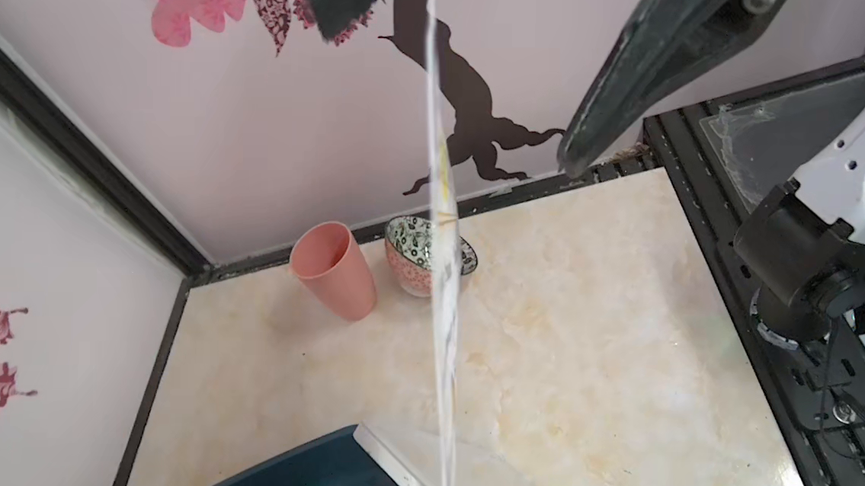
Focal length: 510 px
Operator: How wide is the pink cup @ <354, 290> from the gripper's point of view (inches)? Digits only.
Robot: 2.8
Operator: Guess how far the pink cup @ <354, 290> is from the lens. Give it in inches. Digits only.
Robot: 23.9
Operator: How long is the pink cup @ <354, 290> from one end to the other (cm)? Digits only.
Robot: 11.7
